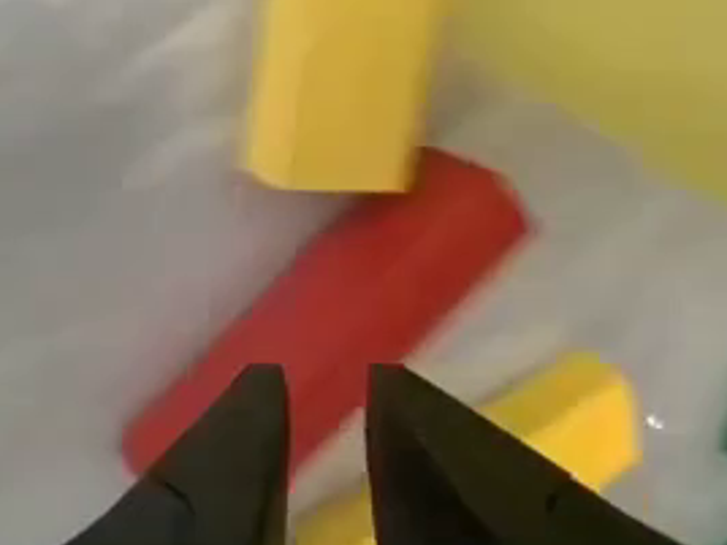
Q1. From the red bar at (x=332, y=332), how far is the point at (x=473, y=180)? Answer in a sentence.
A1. A straight line from the red bar at (x=332, y=332) to the point at (x=473, y=180) would be 0.034 meters long.

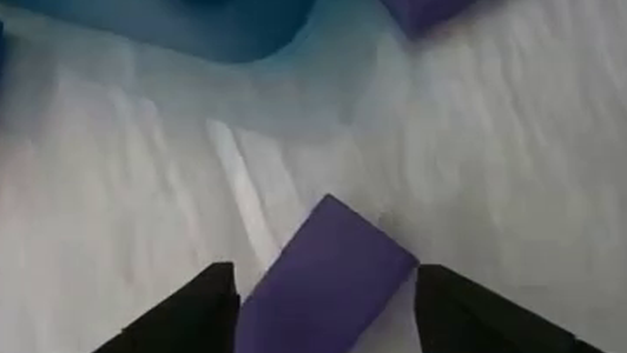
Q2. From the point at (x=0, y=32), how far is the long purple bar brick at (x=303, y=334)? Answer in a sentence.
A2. A straight line from the point at (x=0, y=32) to the long purple bar brick at (x=303, y=334) would be 0.120 meters long.

